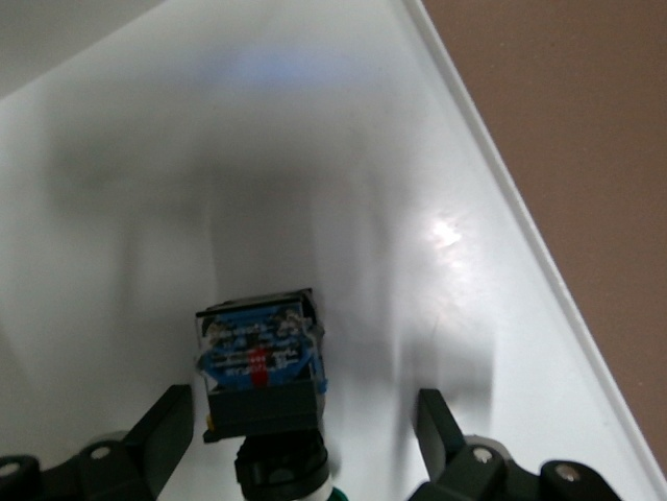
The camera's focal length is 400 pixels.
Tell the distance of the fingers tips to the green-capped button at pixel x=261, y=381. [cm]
5.0 centimetres
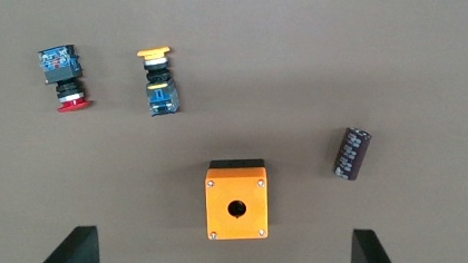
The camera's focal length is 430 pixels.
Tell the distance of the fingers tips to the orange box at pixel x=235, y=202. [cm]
36.8 centimetres
